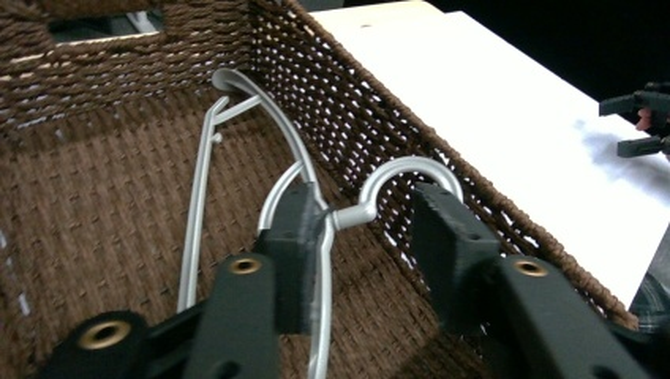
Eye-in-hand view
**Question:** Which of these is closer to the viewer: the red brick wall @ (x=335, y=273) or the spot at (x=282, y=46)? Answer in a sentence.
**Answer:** I can't answer that: there isn't a red brick wall in the photo.

**Question:** For the spot at (x=414, y=302) and the hook @ (x=410, y=165), how much farther from the camera is the first? I need it in mm. Tell me briefly.
**Answer:** Roughly 49 millimetres farther from the camera.

**Question:** Determine the distance from the spot at (x=33, y=212) to the spot at (x=329, y=117). I need it in mm. Tell me briefly.
**Answer:** Just about 235 millimetres.

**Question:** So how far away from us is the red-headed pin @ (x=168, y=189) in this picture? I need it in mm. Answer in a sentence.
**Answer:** I can't see the red-headed pin here.

